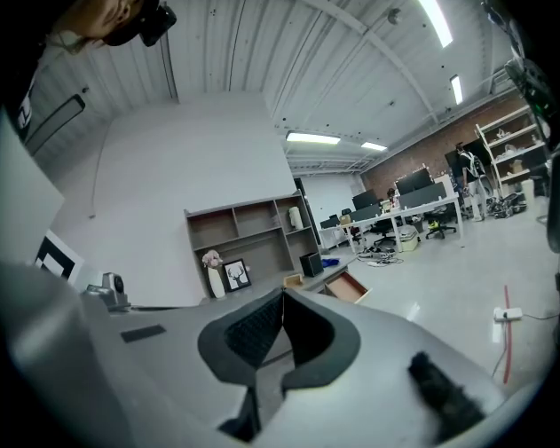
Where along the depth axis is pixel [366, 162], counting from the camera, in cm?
440.7 cm.
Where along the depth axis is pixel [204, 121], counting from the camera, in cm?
104.1 cm.
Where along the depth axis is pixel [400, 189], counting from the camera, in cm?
178.7 cm.
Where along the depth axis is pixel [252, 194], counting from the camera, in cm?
106.8 cm.
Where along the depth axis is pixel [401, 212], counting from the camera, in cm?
179.3 cm.
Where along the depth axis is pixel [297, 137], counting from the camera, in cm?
199.3 cm.
